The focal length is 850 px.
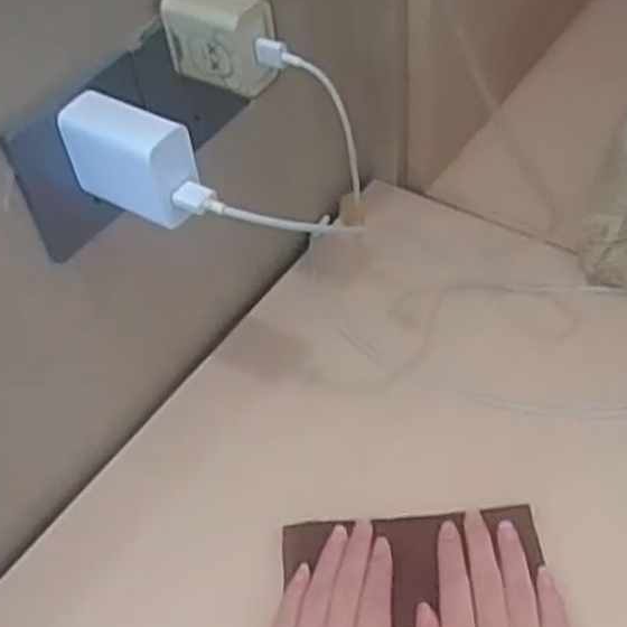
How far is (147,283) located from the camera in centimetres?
53.9

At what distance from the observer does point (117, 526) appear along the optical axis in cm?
52.9

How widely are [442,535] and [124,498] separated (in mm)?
203

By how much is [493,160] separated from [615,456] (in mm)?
289

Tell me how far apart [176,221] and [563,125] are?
0.41 m

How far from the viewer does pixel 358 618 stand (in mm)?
468

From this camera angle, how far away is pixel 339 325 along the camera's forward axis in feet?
2.06

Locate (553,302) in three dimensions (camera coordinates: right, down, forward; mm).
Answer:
(175, -8, 619)

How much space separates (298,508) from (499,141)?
378 millimetres

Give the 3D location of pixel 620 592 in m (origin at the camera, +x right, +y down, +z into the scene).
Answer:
(0.183, 0.167, 0.498)

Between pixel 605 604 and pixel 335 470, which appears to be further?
pixel 335 470

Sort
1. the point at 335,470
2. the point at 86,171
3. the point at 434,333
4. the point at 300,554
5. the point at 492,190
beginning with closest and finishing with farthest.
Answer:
the point at 86,171
the point at 300,554
the point at 335,470
the point at 434,333
the point at 492,190

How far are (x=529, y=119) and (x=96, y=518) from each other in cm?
48.4

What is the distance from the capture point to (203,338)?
0.60 meters

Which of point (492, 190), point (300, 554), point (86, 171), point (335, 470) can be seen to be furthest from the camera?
point (492, 190)

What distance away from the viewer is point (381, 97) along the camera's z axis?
27.02 inches

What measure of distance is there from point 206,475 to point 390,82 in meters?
0.34

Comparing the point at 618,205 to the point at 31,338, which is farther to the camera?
the point at 618,205

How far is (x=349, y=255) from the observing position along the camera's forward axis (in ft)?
2.19

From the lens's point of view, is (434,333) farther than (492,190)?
No

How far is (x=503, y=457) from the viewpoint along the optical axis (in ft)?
1.85

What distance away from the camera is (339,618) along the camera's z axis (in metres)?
0.47

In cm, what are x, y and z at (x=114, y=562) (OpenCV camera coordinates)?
(-12.2, 15.3, 51.6)
